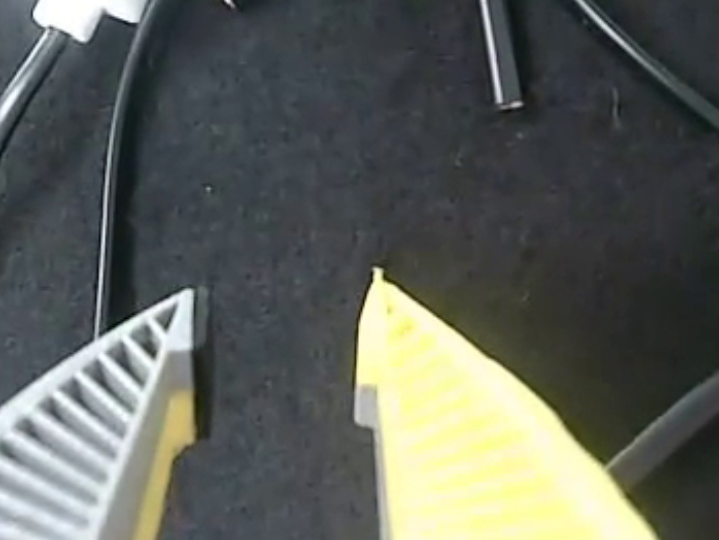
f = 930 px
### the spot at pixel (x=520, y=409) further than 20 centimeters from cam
No

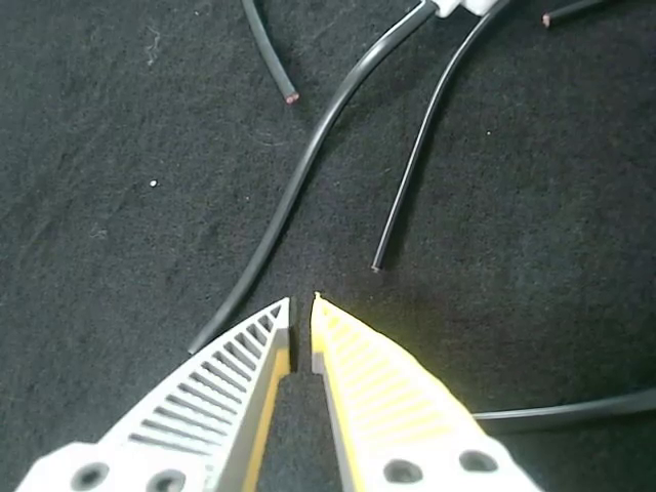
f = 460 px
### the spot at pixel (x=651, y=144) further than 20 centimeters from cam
No

